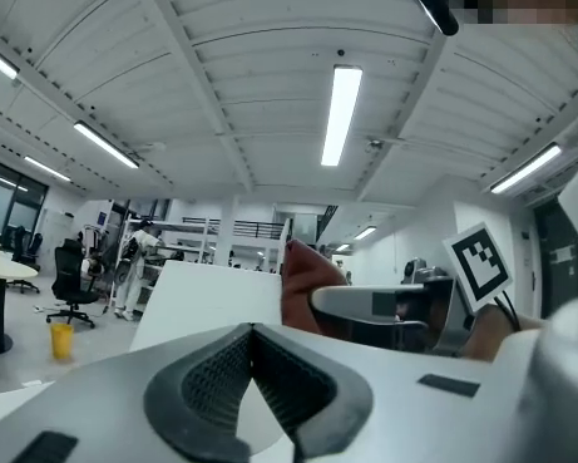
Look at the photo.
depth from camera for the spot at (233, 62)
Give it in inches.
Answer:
About 52.5 inches
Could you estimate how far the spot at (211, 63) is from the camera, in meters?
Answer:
About 1.312 meters
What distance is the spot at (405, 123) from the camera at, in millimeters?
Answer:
About 1672 millimeters
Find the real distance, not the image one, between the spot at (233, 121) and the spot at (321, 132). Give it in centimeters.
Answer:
About 105.9 centimeters
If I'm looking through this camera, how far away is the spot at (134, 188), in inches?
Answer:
About 139.8 inches
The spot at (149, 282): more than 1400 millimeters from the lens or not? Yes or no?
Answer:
Yes
